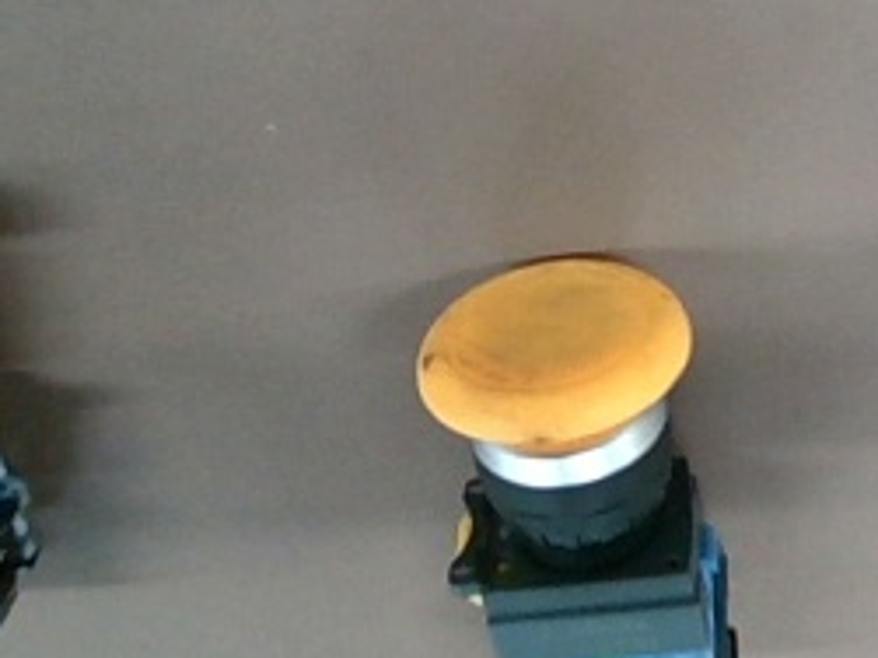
From the image, the width of the yellow-capped button at pixel (568, 344) is estimated at 3.7 cm.
The estimated depth of the yellow-capped button at pixel (568, 344) from the camera is 18.5 cm.
